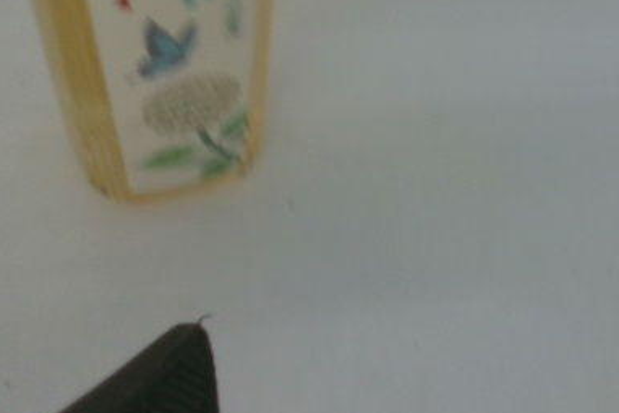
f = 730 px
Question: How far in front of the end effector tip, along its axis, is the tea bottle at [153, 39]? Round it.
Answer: In the pointing direction, the distance still to close between the jaws and the tea bottle at [153, 39] is 9 centimetres.

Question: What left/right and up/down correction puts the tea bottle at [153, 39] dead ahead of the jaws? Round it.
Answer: You point straight at the tea bottle at [153, 39] after moving 7 centimetres left and 4 centimetres up.

